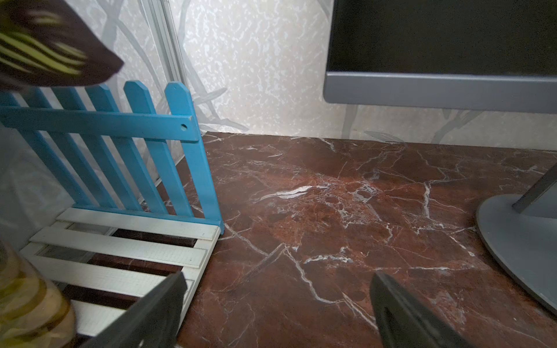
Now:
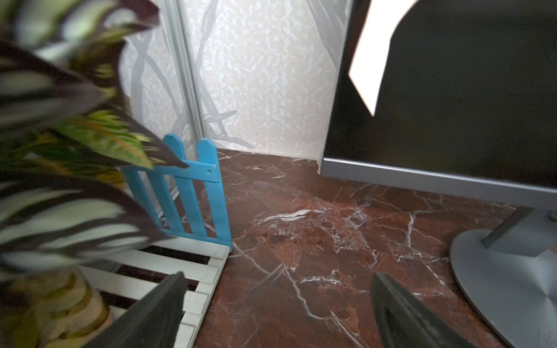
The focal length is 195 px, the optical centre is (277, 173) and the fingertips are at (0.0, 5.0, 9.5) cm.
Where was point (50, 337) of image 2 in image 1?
out of view
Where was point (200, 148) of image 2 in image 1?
[170, 98]
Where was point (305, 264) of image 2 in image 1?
[309, 242]
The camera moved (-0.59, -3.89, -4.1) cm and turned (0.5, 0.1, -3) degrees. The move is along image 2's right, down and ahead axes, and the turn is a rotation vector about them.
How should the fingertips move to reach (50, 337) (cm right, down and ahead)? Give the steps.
Match in image 1: out of view, so can't triangulate
Depth ≈ 16.4 cm
Right of the camera ≈ -19.1 cm
Down from the camera ≈ 13.0 cm
Offset = (right, down, depth) − fingertips = (-19.1, 13.0, 16.4) − (0.0, 5.0, 9.5) = (-19.1, 8.0, 6.9) cm
Would the fingertips close on that exact spot? no
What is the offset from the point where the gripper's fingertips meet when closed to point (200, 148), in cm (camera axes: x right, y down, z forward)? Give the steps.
Match in image 1: (170, 98)
Lens distortion: small
With the camera's turn undone = (170, 98) rotated by (-0.5, -0.1, 3) degrees = (174, 94)
Parallax in y = 94 − 148 = -54 px
Pixels from centre = 94 − 173 = -79 px
Depth = (focal length × move down − pixels from centre × move ahead) ÷ parallax = (195 × (-3.89) − (-79) × (-4.1)) ÷ (-54) = (-758.55 − 323.9) ÷ (-54) = -1082.45 ÷ (-54) = 20.0 cm
Right of the camera ≈ -7.9 cm
Down from the camera ≈ -2.3 cm
Offset = (right, down, depth) − fingertips = (-7.9, -2.3, 20.0) − (0.0, 5.0, 9.5) = (-7.9, -7.3, 10.5) cm
Would the fingertips close on that exact spot? no
